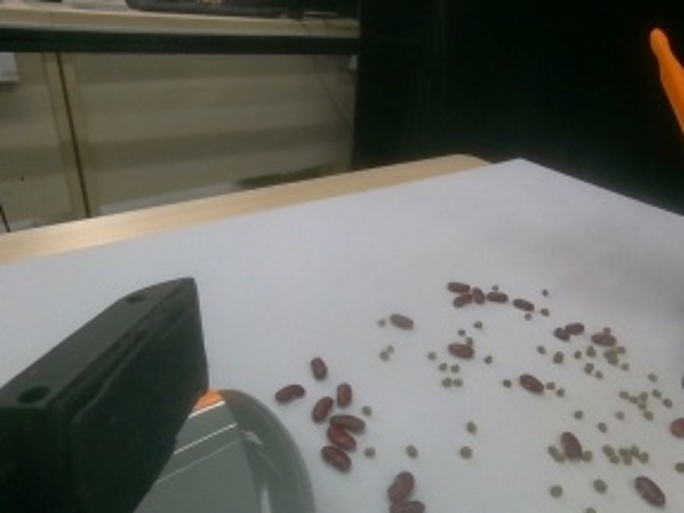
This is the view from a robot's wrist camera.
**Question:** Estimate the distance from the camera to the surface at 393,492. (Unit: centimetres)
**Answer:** About 22.4 centimetres.

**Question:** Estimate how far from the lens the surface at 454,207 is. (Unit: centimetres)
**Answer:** About 53.2 centimetres.

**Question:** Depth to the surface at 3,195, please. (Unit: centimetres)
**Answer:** About 131.4 centimetres.

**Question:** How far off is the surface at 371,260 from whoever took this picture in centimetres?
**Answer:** About 41.8 centimetres.

